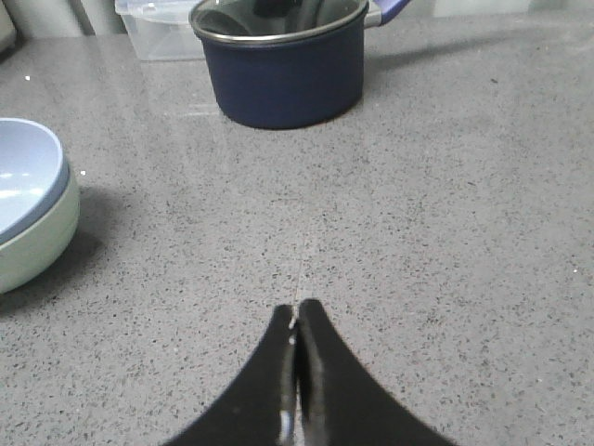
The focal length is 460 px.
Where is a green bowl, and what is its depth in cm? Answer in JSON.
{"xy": [37, 237], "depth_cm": 28.9}
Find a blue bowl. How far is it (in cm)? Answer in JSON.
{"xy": [27, 176], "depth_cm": 36.4}
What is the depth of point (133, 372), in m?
0.27
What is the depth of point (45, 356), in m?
0.28
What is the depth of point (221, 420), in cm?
6.7
